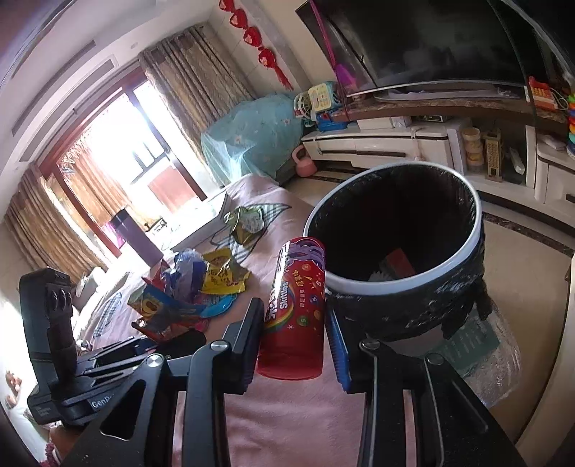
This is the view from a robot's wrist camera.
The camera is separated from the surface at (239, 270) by 28.0cm.
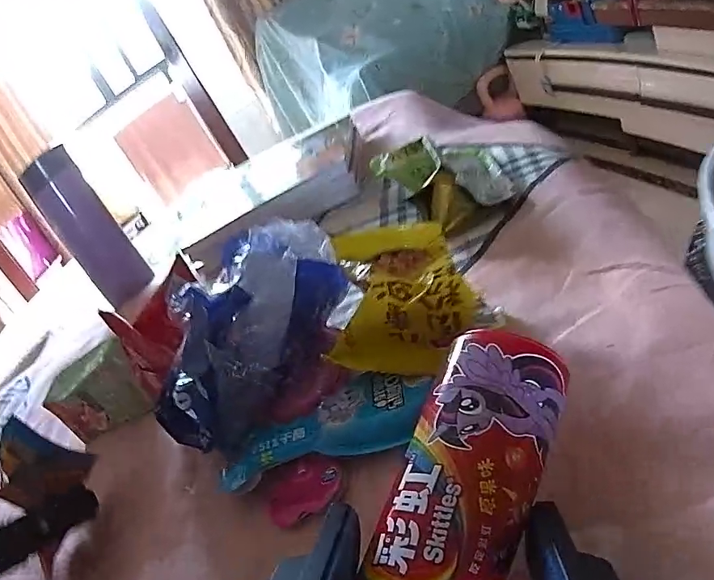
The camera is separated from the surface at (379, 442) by 16.4cm.
